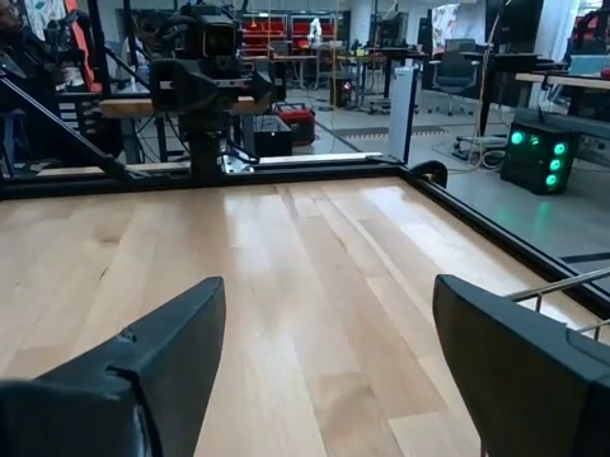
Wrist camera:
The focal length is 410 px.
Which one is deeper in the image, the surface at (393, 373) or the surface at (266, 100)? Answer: the surface at (266, 100)
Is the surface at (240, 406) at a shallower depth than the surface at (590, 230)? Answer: yes
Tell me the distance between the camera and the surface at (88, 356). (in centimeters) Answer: 6.4 cm
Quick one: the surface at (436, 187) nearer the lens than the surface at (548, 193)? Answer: yes
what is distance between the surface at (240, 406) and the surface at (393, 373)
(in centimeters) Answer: 12.0 cm
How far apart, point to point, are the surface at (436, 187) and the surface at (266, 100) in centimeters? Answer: 32.8 cm
